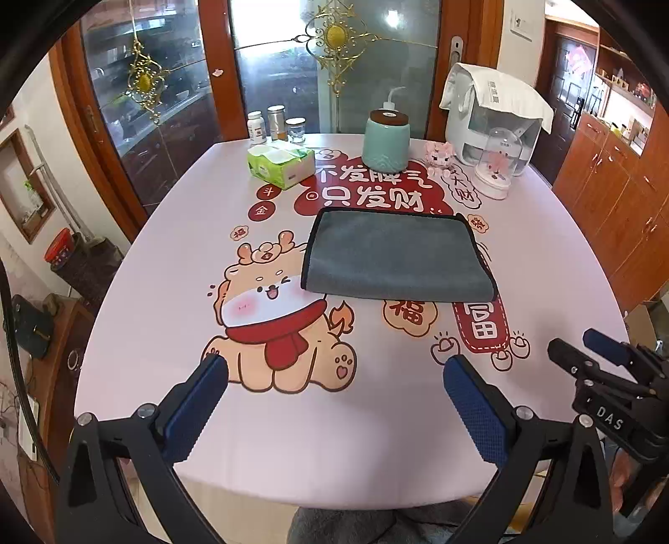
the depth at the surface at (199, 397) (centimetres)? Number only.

8.1

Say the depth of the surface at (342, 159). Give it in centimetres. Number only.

60.3

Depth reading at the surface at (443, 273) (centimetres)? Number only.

36.7

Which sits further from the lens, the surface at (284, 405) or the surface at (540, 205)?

surface at (540, 205)

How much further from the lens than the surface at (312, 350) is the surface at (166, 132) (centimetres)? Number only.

68.1

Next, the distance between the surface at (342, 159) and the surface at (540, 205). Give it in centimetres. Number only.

57.1

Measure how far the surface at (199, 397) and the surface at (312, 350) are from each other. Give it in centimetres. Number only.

24.5

